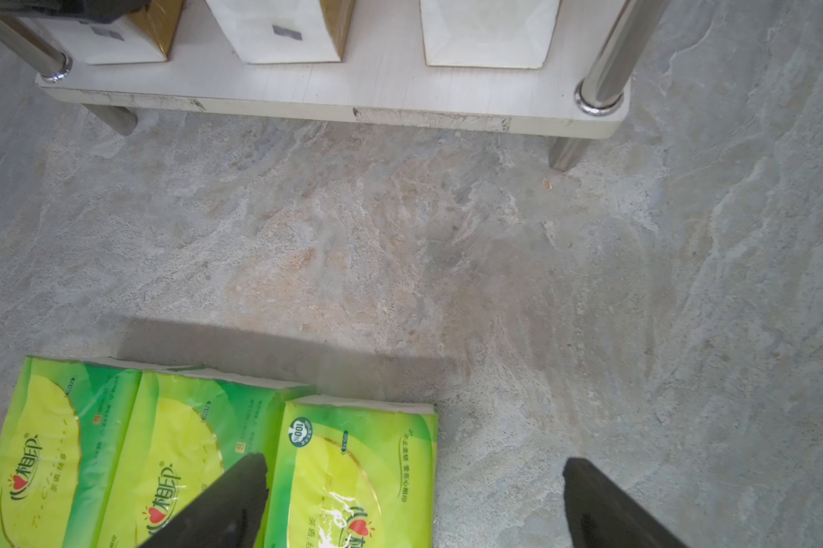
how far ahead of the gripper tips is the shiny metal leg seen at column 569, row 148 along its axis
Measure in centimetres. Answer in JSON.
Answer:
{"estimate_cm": 21.0}
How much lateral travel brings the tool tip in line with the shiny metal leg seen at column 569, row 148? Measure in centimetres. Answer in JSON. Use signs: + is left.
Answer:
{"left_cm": -12.4}
